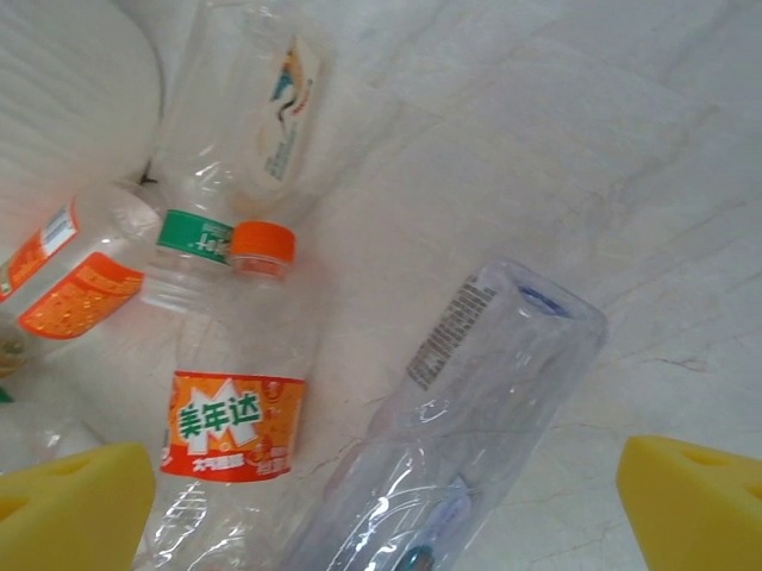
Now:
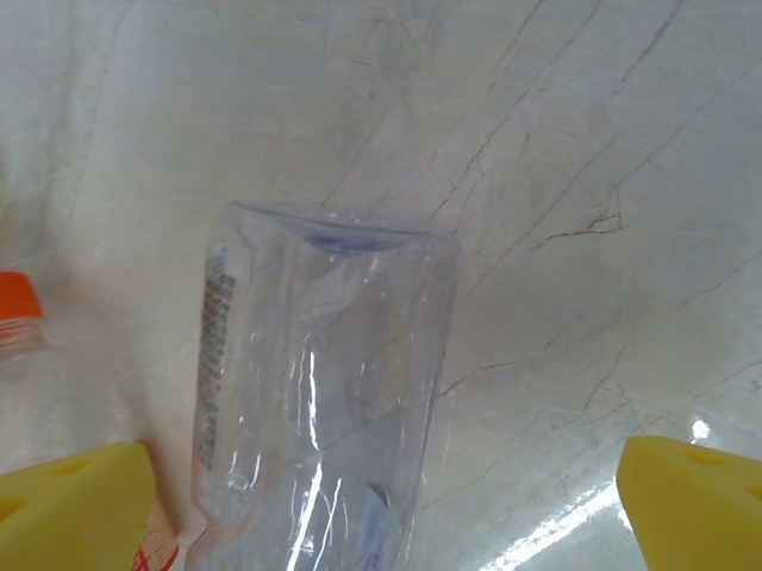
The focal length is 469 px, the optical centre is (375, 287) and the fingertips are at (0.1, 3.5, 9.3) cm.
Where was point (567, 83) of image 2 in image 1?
[698, 275]
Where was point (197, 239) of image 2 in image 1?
[414, 266]
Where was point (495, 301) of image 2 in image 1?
[604, 384]
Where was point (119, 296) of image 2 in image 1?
[337, 278]
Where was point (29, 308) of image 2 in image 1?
[287, 256]
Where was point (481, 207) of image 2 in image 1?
[617, 323]
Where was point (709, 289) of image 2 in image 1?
[750, 431]
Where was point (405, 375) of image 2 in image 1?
[531, 409]
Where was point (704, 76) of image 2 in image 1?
out of view
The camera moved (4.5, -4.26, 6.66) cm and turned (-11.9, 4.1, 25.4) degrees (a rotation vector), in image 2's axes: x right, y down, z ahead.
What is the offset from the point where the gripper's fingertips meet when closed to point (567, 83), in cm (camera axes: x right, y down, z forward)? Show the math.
In image 1: (698, 275)
Lens distortion: too large to triangulate
Depth by eye ≈ 11.0 cm
Right of the camera = (x − centre x) × depth / focal length = (567 − 375) × 11.0 / 469 = 4.5 cm
Down from the camera = (y − centre y) × depth / focal length = (83 − 287) × 11.0 / 469 = -4.8 cm
From the fingertips = (right, down, depth) − fingertips = (4.5, -4.8, 11.0) − (0.1, 3.5, 9.3) = (4.4, -8.3, 1.7) cm
Between the fingers? no
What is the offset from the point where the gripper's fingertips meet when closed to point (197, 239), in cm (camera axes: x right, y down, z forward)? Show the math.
In image 1: (414, 266)
Lens distortion: small
Without the rotation = (414, 266) rotated by (11.9, -4.1, -25.4) degrees = (347, 161)
Shift in x = 347 − 197 = 150 px
Pixels from centre = 347 − 375 = -28 px
Depth = (focal length × move right − pixels from centre × move ahead) / shift = (469 × 4.5 − (-28) × 6.66) / 150 = (2110.5 − (-186.48)) / 150 = 2296.98 / 150 = 15.3 cm
Right of the camera = (x − centre x) × depth / focal length = (197 − 375) × 15.3 / 469 = -5.8 cm
Down from the camera = (y − centre y) × depth / focal length = (239 − 287) × 15.3 / 469 = -1.6 cm
From the fingertips = (right, down, depth) − fingertips = (-5.8, -1.6, 15.3) − (0.1, 3.5, 9.3) = (-5.9, -5.1, 6.0) cm
Between the fingers? no
